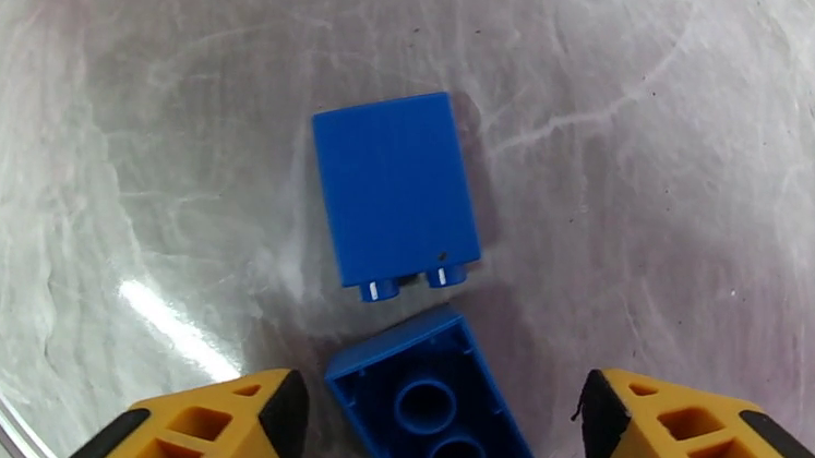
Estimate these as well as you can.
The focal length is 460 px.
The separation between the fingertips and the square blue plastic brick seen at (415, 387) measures 0.008m.
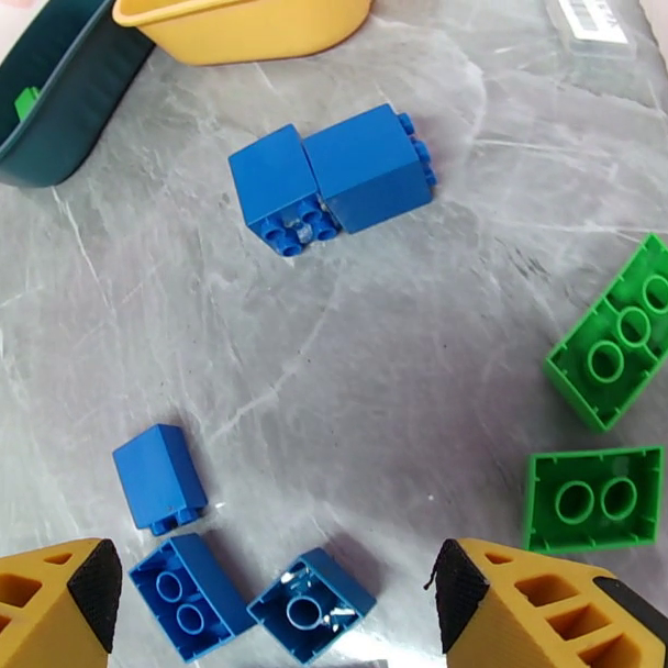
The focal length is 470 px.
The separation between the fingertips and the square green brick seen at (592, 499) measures 0.095m.
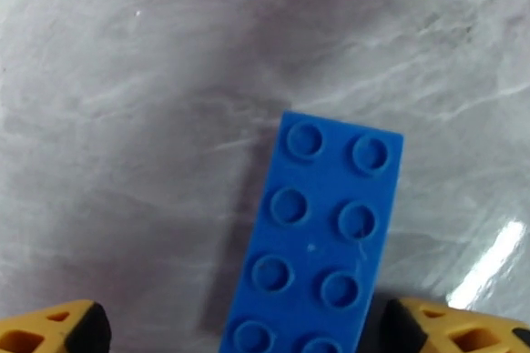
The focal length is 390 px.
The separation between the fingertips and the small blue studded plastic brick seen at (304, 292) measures 0.019m.
